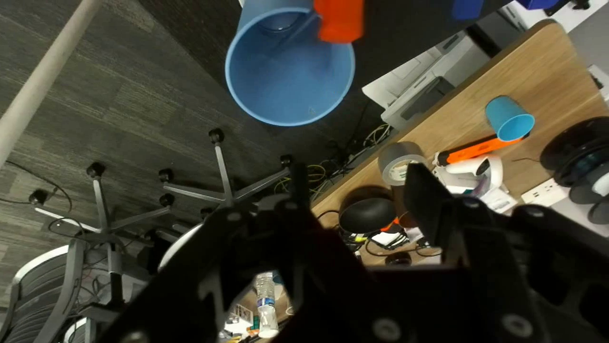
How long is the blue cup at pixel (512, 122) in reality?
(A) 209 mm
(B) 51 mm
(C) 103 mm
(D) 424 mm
(C) 103 mm

